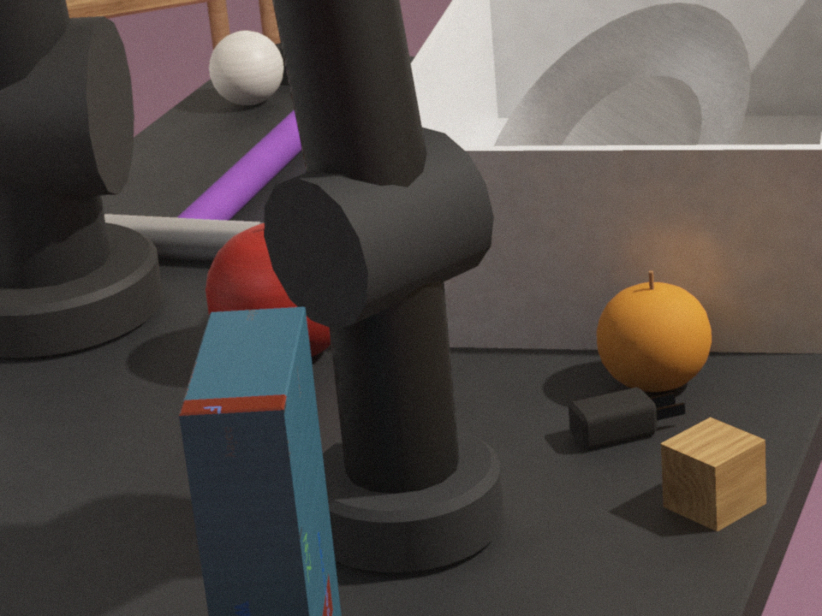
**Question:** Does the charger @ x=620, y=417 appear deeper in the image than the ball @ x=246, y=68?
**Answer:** no

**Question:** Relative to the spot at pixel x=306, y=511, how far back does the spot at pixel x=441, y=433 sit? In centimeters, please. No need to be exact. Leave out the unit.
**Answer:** 15

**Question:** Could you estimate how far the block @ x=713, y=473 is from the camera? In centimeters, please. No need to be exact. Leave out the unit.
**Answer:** 98

